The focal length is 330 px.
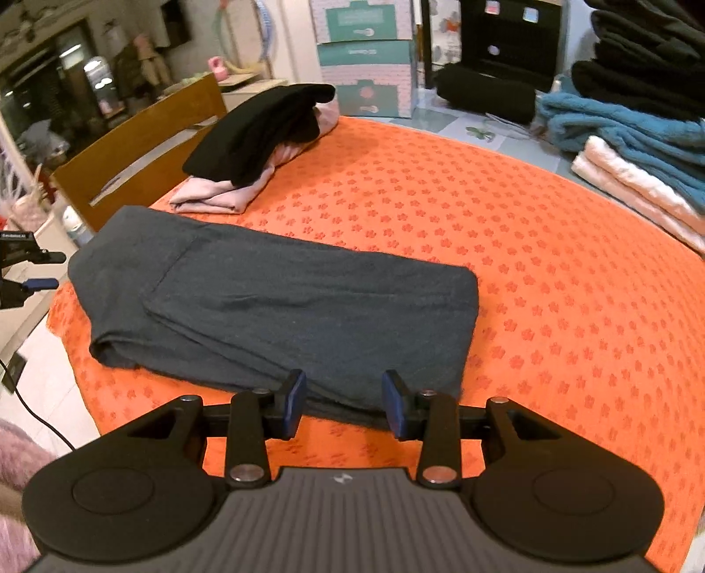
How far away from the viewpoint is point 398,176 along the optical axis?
1.311 ft

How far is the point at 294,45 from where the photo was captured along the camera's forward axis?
2114mm

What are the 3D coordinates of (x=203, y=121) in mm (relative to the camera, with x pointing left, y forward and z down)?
(329, 618, -410)

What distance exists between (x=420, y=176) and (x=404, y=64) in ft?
0.777

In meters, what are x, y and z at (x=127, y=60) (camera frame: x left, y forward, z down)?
(2.776, 2.564, -3.033)

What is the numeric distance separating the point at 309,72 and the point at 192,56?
1684mm

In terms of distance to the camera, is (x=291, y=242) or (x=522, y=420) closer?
(x=522, y=420)

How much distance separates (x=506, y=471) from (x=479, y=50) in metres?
1.030

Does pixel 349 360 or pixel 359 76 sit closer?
pixel 349 360

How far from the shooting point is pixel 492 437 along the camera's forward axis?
0.244ft

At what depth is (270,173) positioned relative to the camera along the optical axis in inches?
16.41

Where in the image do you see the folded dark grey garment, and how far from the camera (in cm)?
(273,303), 28.2 cm

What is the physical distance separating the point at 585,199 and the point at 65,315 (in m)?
0.728

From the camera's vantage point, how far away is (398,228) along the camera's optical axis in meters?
0.338

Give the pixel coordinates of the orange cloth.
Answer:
[550, 273]

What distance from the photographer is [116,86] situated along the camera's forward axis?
289.8cm

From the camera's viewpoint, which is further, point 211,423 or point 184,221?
point 184,221

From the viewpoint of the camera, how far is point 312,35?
2.154 meters

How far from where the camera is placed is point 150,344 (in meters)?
0.263
